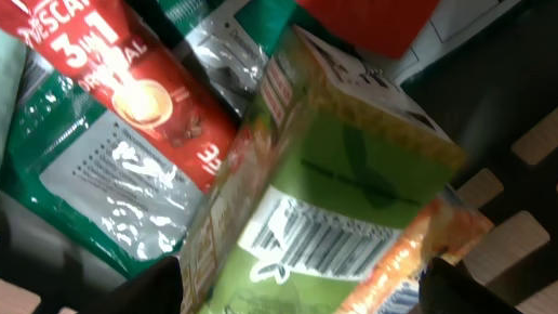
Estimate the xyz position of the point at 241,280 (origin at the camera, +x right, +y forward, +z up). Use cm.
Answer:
(-0.9, 8.7, -3.0)

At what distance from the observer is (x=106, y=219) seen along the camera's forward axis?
15.6 cm

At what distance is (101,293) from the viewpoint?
0.599 ft

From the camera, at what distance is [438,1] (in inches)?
3.97

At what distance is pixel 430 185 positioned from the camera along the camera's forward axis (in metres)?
0.078

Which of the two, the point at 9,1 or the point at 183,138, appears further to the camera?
the point at 183,138

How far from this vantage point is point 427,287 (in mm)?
89

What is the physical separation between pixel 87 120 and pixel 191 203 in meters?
0.049

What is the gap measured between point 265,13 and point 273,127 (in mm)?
42

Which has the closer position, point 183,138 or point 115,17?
point 115,17

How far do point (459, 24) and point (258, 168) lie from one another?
0.080 metres

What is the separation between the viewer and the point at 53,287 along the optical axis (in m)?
0.173

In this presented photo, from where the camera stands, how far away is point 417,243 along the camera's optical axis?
95mm

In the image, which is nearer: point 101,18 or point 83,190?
point 101,18

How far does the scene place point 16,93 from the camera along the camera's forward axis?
0.123 meters

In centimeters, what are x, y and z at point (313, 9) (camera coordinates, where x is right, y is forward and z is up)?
(1.0, 10.0, 4.3)

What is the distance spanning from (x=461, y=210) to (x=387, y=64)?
5.2 cm

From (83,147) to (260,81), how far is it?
0.074 meters

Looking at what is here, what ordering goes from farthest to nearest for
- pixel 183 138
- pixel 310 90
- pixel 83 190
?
pixel 83 190
pixel 183 138
pixel 310 90

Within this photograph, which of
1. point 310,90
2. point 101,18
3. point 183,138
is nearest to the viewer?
point 310,90

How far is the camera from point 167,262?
9.7 cm

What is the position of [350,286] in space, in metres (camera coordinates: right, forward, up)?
(0.019, 0.093, -0.034)
